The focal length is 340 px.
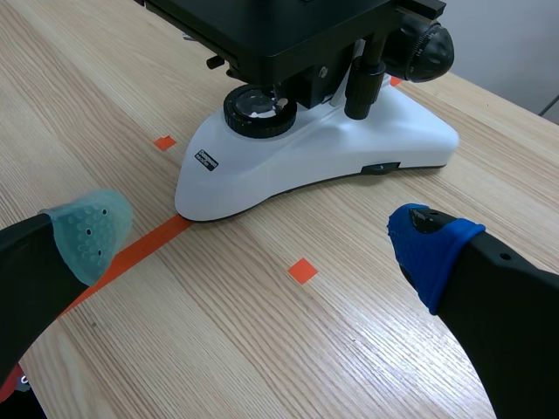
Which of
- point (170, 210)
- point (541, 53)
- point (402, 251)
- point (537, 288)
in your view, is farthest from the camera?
point (541, 53)

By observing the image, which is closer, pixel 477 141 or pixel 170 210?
pixel 170 210

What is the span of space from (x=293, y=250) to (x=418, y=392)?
0.148 m

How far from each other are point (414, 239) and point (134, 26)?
584mm

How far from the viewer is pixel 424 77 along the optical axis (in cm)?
28.6

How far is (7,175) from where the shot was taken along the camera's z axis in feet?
1.134

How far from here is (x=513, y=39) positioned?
1.128m

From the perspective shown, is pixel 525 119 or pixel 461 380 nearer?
pixel 461 380

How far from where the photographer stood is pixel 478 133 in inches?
16.83

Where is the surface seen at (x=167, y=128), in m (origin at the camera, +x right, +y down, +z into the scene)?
(-0.138, -0.092, 0.398)

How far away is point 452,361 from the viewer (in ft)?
0.867

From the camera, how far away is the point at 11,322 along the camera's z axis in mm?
76

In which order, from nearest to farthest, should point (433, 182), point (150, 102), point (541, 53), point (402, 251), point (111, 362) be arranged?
point (402, 251) → point (111, 362) → point (433, 182) → point (150, 102) → point (541, 53)

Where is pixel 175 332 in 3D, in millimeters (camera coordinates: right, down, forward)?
(-85, 97, 265)

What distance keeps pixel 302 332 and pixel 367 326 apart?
0.053 metres

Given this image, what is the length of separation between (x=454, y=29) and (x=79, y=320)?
54.15 inches

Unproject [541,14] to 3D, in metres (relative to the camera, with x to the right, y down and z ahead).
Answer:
(0.797, -0.603, 1.051)

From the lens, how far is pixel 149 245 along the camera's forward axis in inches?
12.12

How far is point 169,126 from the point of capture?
402 mm

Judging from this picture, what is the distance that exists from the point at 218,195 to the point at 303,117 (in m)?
0.104

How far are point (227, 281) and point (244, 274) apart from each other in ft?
0.050

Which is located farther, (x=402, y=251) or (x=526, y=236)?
(x=526, y=236)

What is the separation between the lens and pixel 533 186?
0.379 meters
